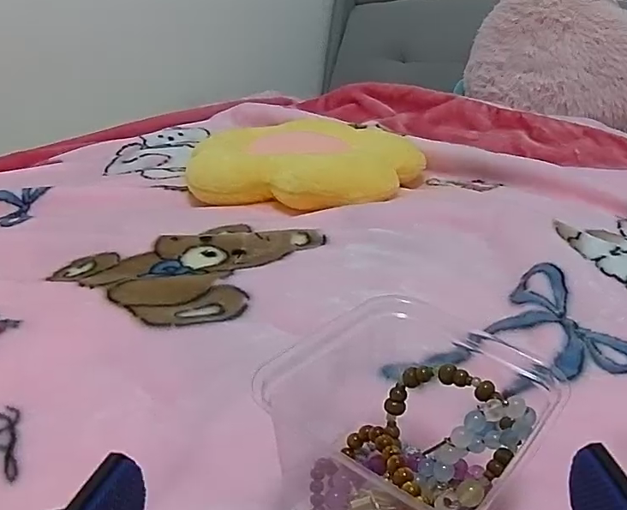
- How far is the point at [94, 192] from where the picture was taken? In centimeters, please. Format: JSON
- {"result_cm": 66.3}
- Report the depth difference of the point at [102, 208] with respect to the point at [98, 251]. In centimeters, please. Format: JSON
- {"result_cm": 13.1}
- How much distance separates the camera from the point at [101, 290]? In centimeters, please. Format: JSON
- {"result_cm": 38.9}
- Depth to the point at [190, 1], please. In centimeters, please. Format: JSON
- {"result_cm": 124.6}
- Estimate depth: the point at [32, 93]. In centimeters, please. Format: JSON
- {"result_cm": 106.2}
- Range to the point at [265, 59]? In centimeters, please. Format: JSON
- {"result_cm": 144.3}
